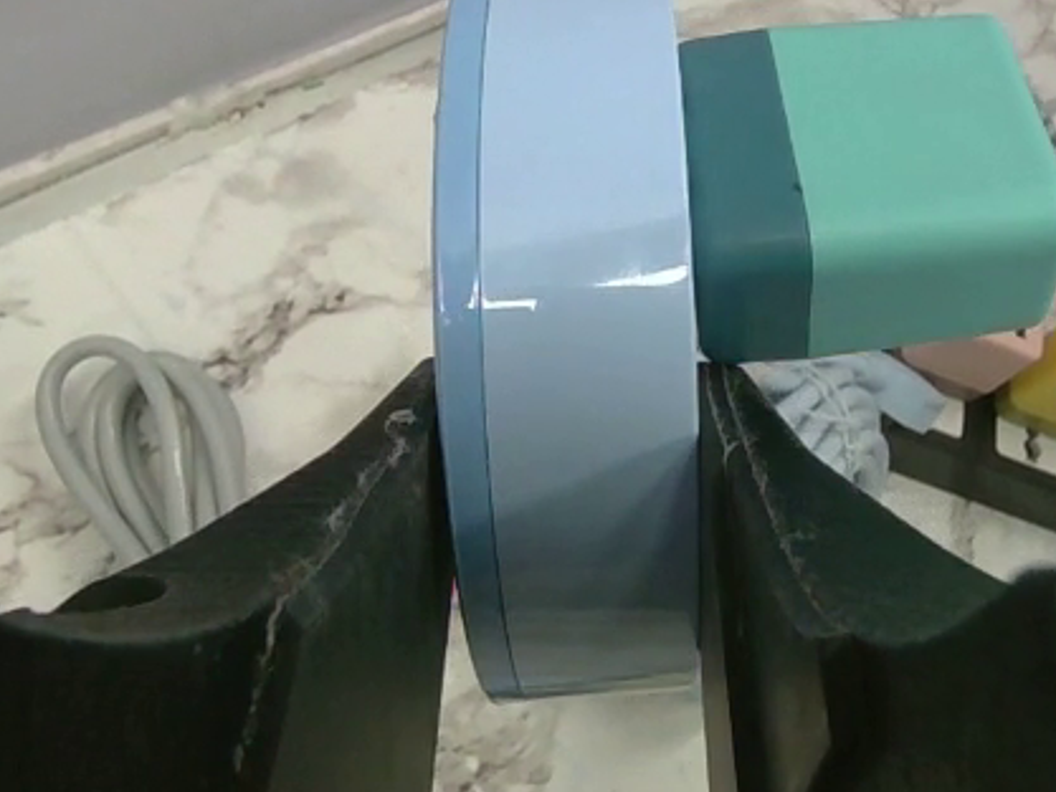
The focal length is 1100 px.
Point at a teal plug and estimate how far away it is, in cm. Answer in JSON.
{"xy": [897, 185], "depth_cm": 12.6}
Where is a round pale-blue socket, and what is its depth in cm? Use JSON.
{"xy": [563, 261], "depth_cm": 11.5}
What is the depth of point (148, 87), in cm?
40.0
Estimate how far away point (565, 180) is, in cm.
11.8
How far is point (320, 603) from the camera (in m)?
0.07
